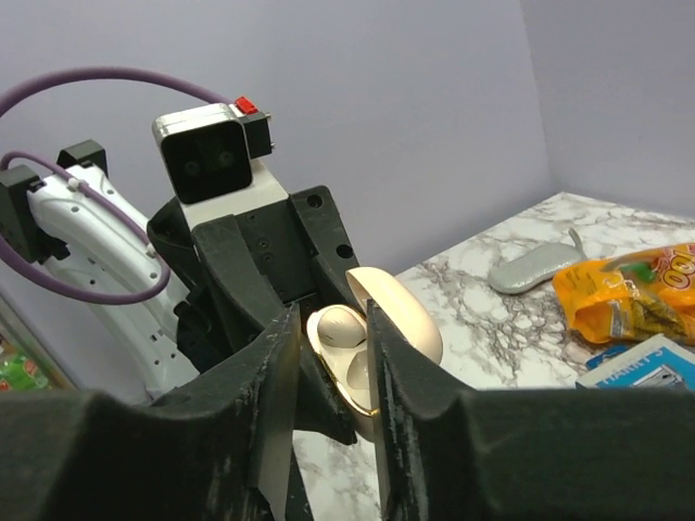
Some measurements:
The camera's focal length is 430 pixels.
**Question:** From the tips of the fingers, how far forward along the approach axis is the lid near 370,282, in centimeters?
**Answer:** 1.0 cm

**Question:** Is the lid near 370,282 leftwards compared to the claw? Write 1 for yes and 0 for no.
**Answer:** 0

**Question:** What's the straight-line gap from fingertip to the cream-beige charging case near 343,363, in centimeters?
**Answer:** 1.6 cm

